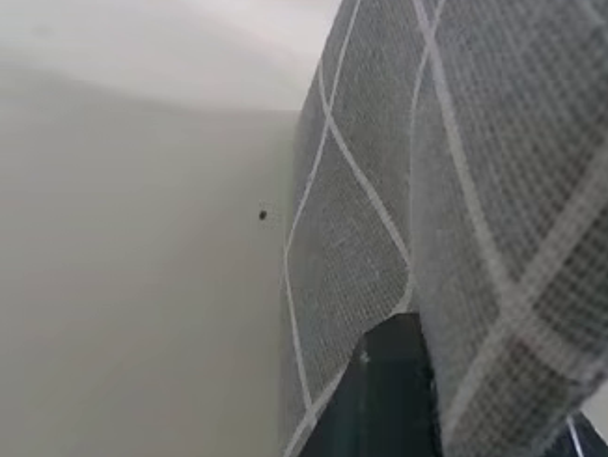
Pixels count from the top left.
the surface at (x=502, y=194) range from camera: 6.3 cm.
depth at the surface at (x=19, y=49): 23.1 cm.
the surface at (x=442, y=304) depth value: 6.9 cm.
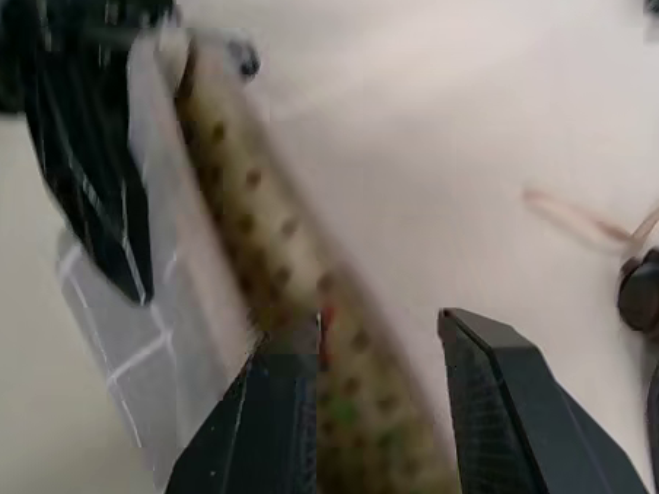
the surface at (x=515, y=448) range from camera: 6.3 cm.
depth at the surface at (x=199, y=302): 11.8 cm.
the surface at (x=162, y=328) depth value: 12.8 cm.
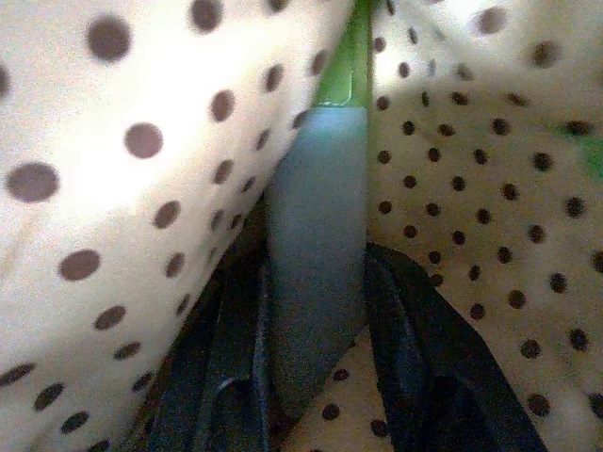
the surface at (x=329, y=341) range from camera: 9.1 cm.
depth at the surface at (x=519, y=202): 8.2 cm.
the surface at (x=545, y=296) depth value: 8.0 cm.
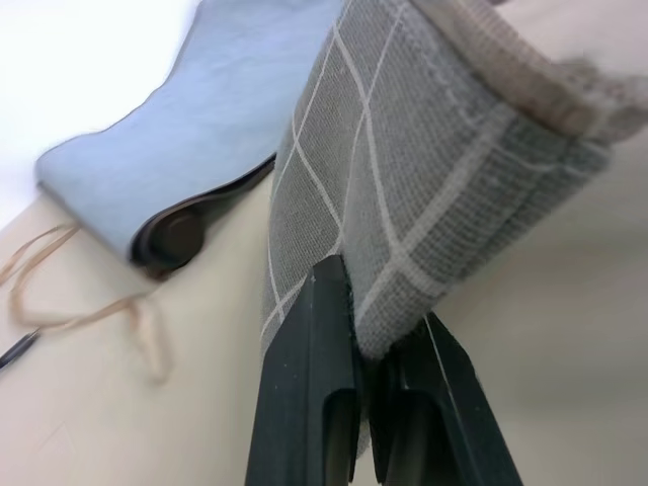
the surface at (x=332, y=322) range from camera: 6.4 cm.
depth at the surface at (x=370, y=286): 6.5 cm.
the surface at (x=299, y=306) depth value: 7.0 cm.
